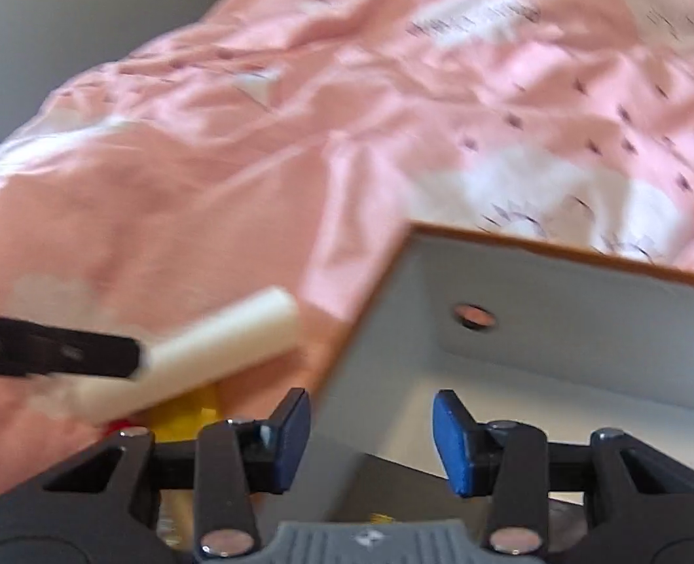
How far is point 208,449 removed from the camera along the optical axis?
0.09 meters

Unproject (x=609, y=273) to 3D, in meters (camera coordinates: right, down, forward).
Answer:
(0.123, -0.004, 0.209)

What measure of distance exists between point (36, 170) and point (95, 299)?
144 mm

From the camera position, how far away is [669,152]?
0.36 m

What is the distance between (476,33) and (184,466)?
611 mm

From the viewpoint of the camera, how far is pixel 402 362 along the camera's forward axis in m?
0.28

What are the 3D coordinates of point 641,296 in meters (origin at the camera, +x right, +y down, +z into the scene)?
(0.142, 0.007, 0.208)

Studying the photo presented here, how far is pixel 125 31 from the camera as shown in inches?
58.05

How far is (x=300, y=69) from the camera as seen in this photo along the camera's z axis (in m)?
0.55

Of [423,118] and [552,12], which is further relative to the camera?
[552,12]

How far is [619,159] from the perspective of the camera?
1.248ft

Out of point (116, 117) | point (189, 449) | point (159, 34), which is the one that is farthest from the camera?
point (159, 34)

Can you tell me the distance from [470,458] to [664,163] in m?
0.38

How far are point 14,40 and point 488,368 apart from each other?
1.58 metres

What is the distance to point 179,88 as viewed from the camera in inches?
20.88

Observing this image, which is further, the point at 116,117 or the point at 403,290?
the point at 116,117

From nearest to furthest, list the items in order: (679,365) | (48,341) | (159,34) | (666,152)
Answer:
1. (48,341)
2. (679,365)
3. (666,152)
4. (159,34)

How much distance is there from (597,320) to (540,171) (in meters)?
0.17

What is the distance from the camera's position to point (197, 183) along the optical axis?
1.392ft

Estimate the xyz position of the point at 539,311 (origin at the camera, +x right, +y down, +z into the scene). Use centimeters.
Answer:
(10.4, 1.6, 25.4)

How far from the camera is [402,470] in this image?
0.809 ft

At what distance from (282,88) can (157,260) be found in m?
0.26

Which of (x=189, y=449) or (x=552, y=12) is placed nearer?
(x=189, y=449)
